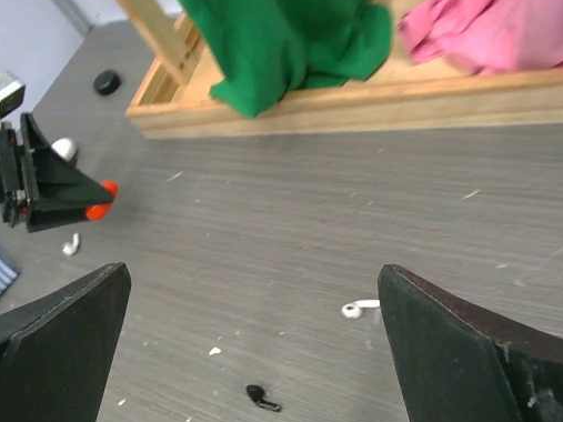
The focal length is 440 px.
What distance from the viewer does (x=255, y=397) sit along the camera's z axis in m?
0.360

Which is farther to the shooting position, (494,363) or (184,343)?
(184,343)

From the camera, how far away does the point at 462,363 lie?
0.091 m

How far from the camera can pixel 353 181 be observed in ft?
1.463

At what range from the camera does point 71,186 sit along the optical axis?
0.439m

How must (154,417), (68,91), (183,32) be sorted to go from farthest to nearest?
(68,91), (183,32), (154,417)

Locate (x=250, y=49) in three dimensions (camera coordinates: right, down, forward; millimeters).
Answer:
(-28, -141, 383)

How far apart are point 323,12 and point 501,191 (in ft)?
0.843

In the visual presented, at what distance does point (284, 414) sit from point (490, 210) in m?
0.243

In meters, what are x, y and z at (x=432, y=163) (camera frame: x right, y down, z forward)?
(0.143, -0.045, 0.424)

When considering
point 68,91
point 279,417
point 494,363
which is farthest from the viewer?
point 68,91

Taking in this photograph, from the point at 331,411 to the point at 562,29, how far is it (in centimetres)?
34.1

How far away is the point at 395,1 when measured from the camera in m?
0.551

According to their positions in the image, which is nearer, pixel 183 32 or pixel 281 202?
pixel 281 202

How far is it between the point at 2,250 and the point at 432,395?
2.175 ft

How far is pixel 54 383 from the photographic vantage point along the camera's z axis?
95 mm

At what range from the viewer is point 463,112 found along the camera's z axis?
41.7 cm

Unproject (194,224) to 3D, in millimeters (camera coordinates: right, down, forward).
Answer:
(-99, 16, 494)

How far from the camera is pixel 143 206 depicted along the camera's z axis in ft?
1.780

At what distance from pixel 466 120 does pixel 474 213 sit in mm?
98

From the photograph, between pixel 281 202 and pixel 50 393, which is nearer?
pixel 50 393

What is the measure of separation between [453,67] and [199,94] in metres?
0.330

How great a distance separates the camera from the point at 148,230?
1.697 feet
